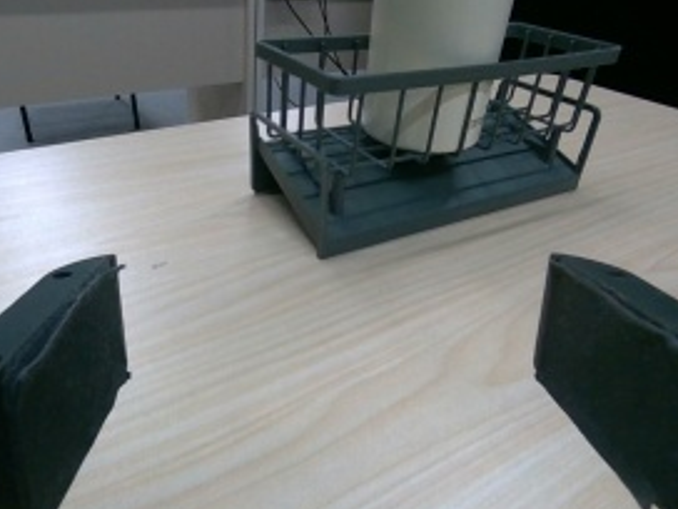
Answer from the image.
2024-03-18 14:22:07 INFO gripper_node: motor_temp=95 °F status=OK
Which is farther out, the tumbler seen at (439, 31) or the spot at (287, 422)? The tumbler seen at (439, 31) is the farther one.
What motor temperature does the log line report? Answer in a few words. 95 °F
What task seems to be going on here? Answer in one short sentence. A gripper with open jaws seems to be facing a rack on a table, perhaps to handle it or the item inside.
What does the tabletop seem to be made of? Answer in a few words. Light wood or wood-effect laminate
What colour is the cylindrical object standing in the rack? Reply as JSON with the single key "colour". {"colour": "white"}
